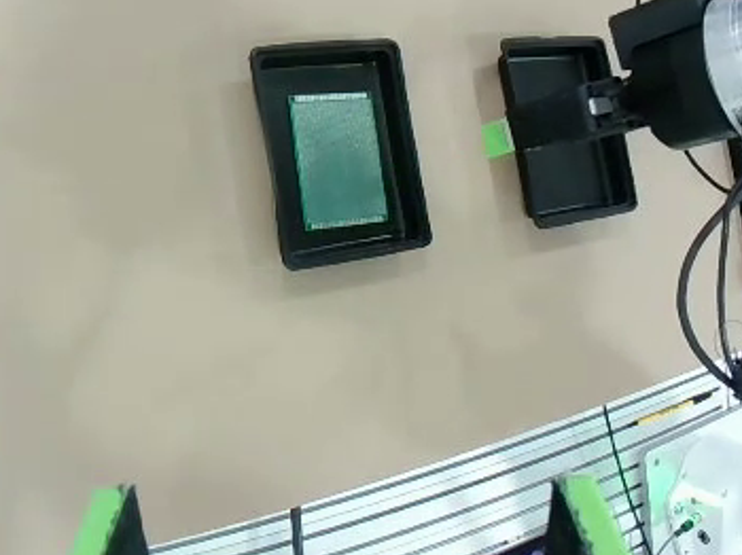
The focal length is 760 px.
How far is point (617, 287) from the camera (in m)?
0.790
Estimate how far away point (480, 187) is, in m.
0.727
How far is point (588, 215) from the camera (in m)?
0.738
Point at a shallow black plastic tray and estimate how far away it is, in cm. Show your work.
Location: (333, 66)
Edge pixels: (323, 44), (358, 259)
Size in pixels = √((358 - 323)² + (259 - 44)²) = 218 px
Physical size ≈ 19.0 cm
Depth = focal length · physical size / size in pixels = 760 · 19.0 / 218 = 66.2 cm
